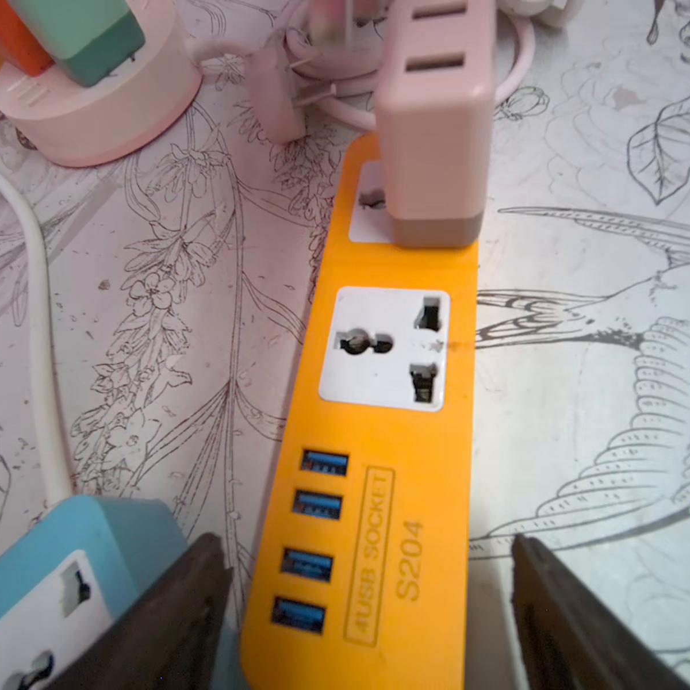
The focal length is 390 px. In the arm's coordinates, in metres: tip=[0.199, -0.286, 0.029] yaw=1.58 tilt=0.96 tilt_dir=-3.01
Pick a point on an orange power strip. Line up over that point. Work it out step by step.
Orange power strip: pixel (356, 607)
Where the gripper would land: (372, 556)
Offset right in the picture ≈ -0.002 m
Offset up in the picture ≈ -0.010 m
Picture right, in the arm's axes = (cos(yaw), sin(yaw)) = (cos(1.58), sin(1.58)) = (-0.009, 1.000)
Picture up, in the arm's axes = (-sin(yaw), cos(yaw)) = (-1.000, -0.009)
Move = offset right × picture right + offset up × picture up = -0.002 × (-0.009, 1.000) + (-0.010) × (-1.000, -0.009) = (0.010, -0.002) m
Target = tip + move = (0.199, -0.286) + (0.010, -0.002) = (0.209, -0.288) m
Length of the move = √(0.010² + (-0.002)²) = 0.010 m
Lined up before the move (within 0.02 m)? 0.010 < 0.02, so yes
